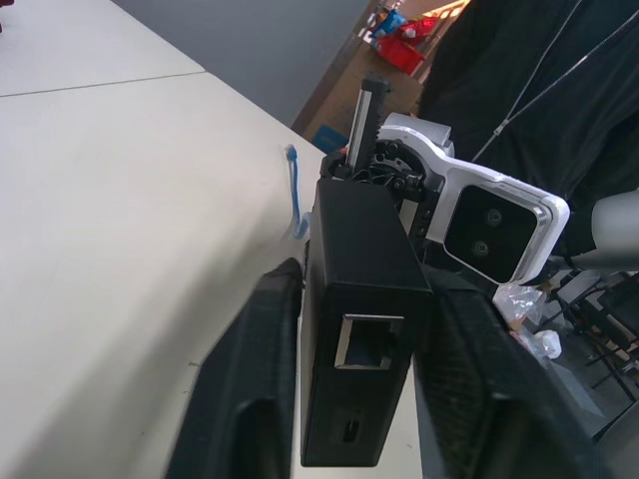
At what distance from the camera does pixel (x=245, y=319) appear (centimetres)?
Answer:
7.1 centimetres.
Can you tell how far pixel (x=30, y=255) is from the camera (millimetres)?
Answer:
202 millimetres.
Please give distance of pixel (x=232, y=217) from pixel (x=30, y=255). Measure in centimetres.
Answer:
16.4 centimetres.
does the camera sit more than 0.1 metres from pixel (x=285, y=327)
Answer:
No.
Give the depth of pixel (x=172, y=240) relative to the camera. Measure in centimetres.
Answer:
27.7 centimetres.
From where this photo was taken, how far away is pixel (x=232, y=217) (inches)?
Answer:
13.6 inches.
